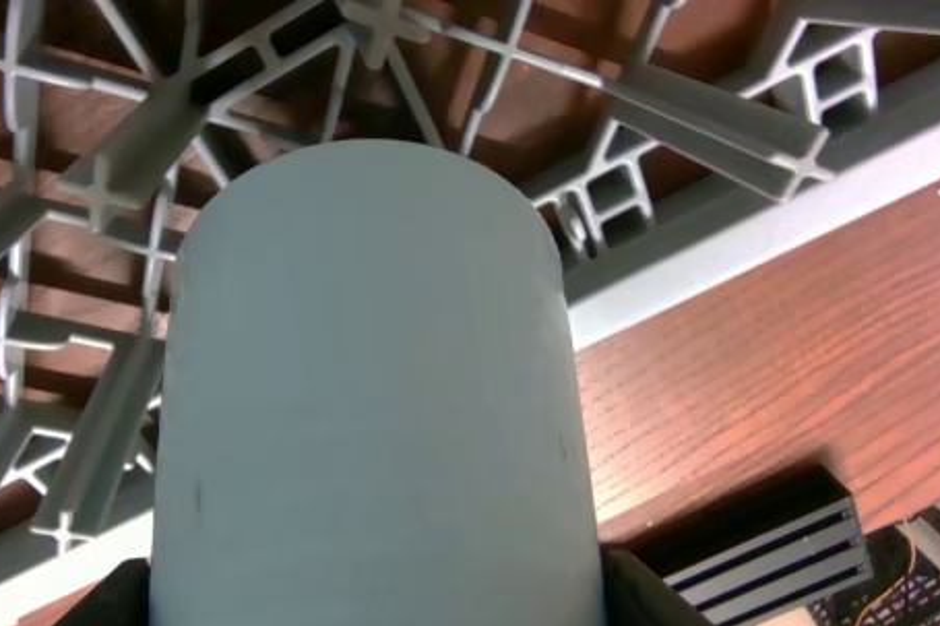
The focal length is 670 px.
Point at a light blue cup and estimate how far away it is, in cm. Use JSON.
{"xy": [366, 354], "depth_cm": 8.1}
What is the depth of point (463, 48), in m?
0.178
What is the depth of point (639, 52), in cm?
17.5
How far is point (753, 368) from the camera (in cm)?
25.6
